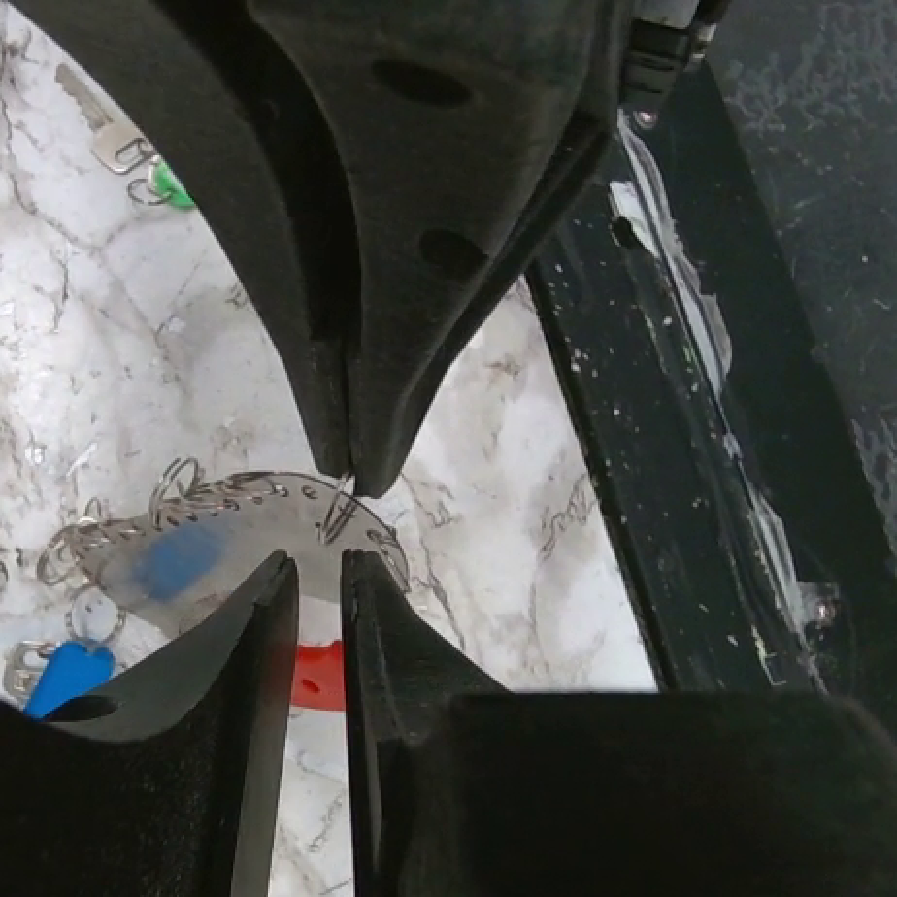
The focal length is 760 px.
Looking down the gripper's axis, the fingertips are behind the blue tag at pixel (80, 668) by 4 cm.
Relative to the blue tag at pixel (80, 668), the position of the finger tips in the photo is higher.
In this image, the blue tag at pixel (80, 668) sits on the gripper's left.
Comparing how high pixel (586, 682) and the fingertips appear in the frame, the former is lower.
